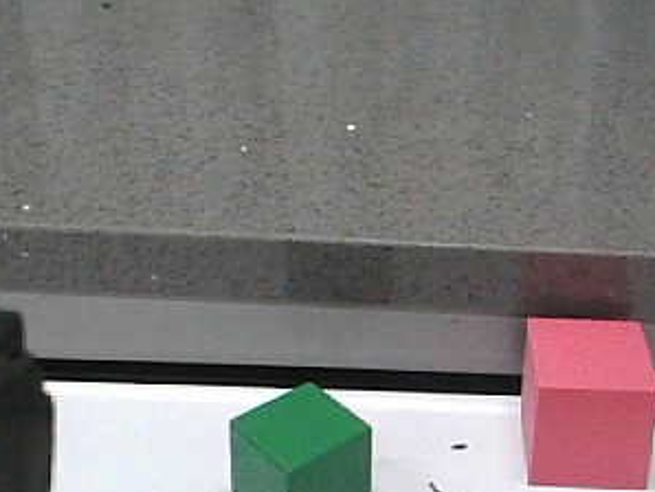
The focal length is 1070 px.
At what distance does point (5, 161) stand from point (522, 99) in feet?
1.10

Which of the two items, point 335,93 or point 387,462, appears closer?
point 387,462

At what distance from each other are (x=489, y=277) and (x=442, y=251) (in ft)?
0.10

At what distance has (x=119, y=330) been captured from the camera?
1.996 feet

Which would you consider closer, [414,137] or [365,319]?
[365,319]

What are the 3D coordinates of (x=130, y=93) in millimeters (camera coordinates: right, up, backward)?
(-132, 104, -739)

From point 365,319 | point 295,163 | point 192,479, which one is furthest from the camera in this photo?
point 295,163

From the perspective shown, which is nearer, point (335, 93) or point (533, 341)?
point (533, 341)

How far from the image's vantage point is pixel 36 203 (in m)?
0.60

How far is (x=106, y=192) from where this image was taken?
2.010 ft

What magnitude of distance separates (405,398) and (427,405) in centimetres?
1.3

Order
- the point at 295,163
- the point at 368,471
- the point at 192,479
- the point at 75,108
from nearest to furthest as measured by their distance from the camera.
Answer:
the point at 368,471 → the point at 192,479 → the point at 295,163 → the point at 75,108

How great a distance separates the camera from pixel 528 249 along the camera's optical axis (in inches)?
21.90

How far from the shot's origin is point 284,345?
1.979ft

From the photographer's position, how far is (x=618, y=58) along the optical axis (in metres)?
0.81

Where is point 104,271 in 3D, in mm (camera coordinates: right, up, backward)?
(-117, -13, -587)

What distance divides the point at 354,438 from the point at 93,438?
15.3 centimetres

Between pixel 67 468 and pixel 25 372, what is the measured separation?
48.4cm

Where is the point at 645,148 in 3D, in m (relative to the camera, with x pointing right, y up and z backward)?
(0.200, 0.061, -0.664)

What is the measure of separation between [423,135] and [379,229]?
0.13 metres

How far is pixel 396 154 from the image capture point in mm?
657

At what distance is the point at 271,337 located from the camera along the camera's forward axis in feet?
1.97

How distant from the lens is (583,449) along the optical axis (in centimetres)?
52.3
